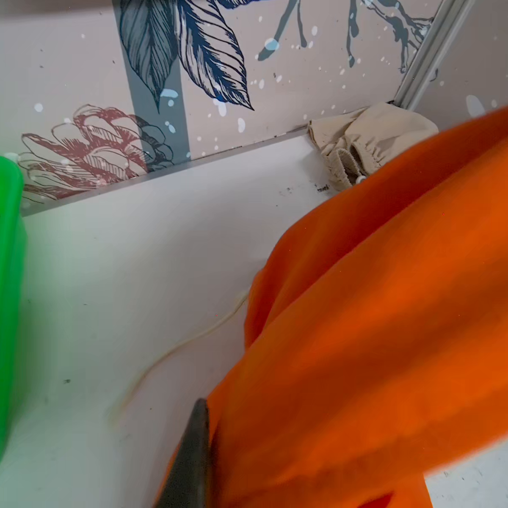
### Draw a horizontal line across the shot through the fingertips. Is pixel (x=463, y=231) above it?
Yes

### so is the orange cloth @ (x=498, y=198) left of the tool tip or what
No

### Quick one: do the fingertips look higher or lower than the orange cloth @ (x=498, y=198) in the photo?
Lower

